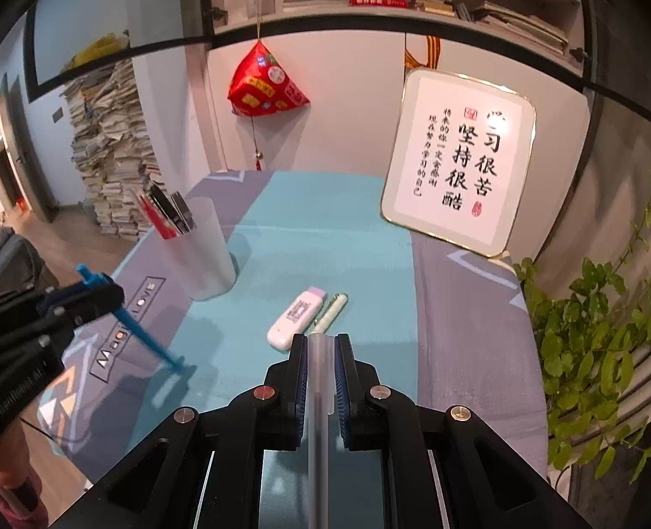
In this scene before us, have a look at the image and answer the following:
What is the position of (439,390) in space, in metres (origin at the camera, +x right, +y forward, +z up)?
(0.102, 0.198, -0.111)

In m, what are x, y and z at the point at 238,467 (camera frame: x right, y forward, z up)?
(-0.021, 0.047, -0.048)

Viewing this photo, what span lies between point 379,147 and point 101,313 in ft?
2.165

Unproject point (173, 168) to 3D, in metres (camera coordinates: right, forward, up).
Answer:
(-0.499, 0.721, 0.322)

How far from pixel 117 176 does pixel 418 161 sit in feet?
4.328

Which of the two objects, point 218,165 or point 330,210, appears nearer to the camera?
point 330,210

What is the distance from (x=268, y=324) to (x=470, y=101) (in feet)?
1.239

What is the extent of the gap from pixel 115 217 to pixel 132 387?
1440 mm

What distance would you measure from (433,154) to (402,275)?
171mm

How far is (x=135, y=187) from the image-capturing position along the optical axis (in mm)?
943

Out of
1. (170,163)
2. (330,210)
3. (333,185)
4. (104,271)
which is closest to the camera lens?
(330,210)

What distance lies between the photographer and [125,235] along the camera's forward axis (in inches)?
48.02

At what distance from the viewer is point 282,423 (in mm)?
68

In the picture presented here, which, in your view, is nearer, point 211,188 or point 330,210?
point 330,210

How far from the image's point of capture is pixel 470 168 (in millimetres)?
294

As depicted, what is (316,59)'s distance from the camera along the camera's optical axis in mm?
482

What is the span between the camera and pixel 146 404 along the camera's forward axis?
0.183 meters

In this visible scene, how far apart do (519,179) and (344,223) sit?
25.8 cm

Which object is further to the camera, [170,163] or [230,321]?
[170,163]

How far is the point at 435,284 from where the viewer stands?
0.286 metres

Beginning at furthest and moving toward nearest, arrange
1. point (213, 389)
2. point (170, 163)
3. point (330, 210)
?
point (170, 163)
point (330, 210)
point (213, 389)

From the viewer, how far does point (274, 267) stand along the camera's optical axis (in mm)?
313

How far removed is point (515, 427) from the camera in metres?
0.158
